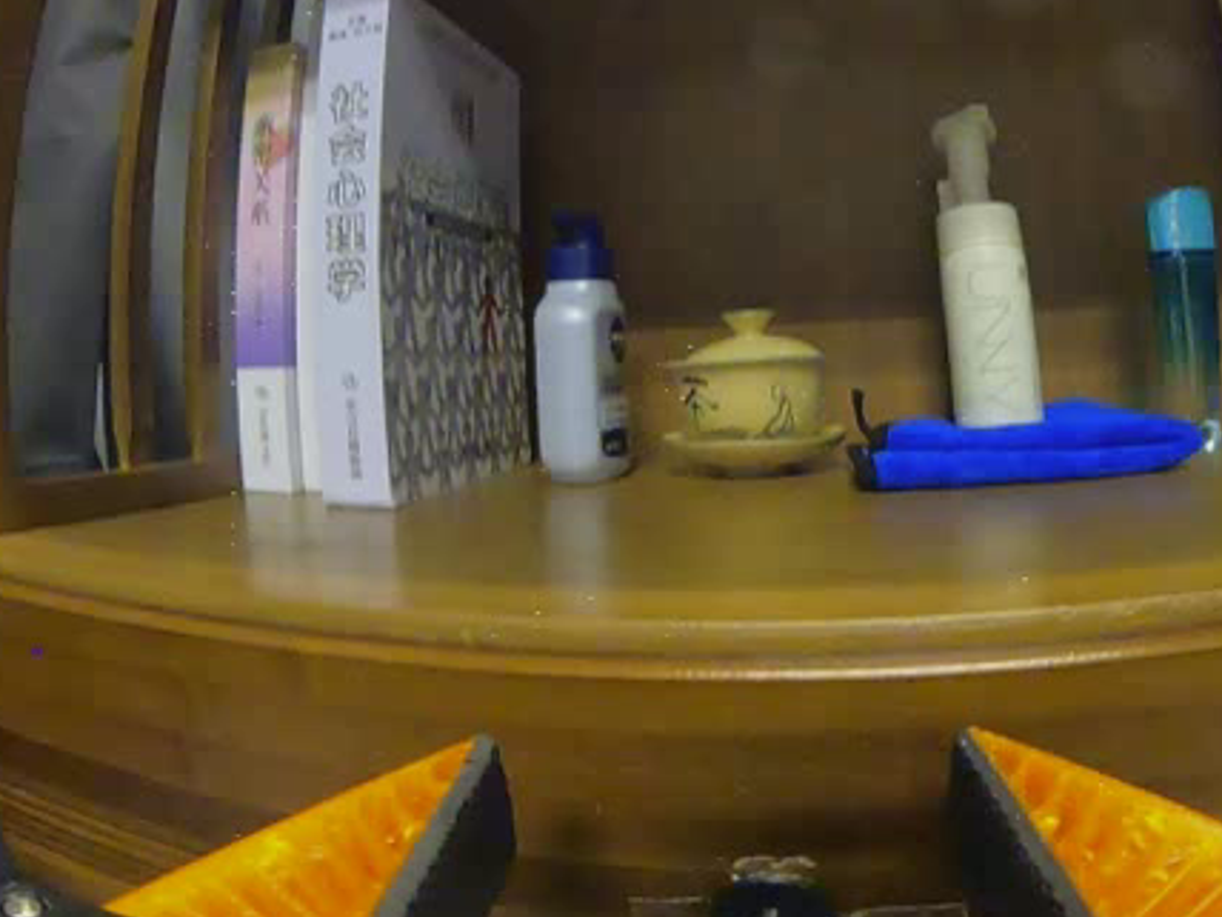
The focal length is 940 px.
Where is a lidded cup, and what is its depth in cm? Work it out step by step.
Location: (752, 389)
Edge pixels: (669, 392), (826, 392)
Size in the image = 826 - 669 = 157 px
Physical size ~ 7.0 cm
Depth = focal length * physical size / size in the image = 940 * 7.0 / 157 = 41.9 cm
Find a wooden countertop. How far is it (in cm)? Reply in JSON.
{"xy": [863, 547], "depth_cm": 24.9}
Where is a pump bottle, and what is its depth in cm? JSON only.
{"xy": [983, 275], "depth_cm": 42.9}
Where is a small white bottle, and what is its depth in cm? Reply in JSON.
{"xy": [581, 352], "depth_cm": 40.9}
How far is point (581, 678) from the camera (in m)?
0.175
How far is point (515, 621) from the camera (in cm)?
18.9
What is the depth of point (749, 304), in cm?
52.6
